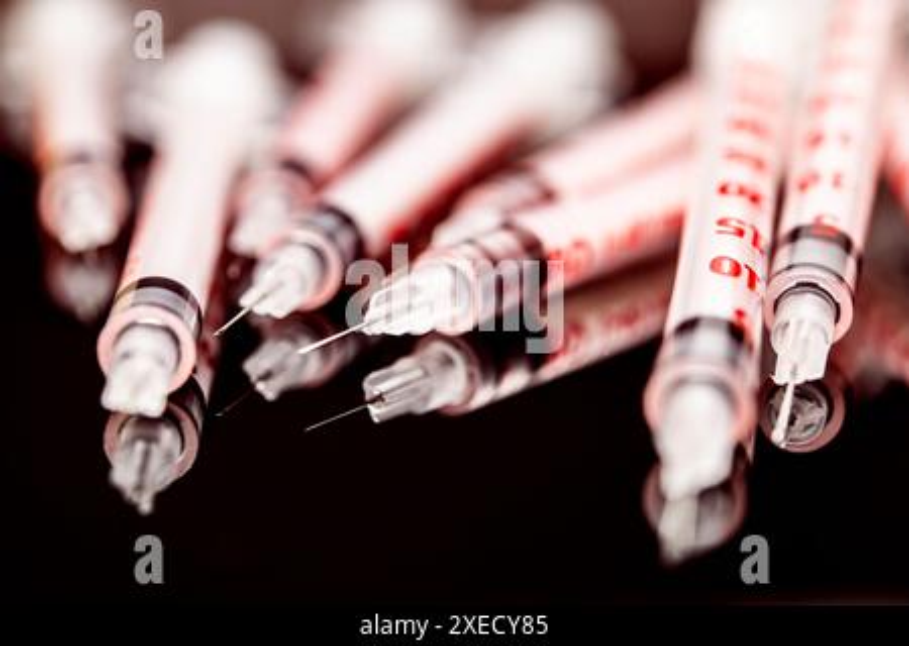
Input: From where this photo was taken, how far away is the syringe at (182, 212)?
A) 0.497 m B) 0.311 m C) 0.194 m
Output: C
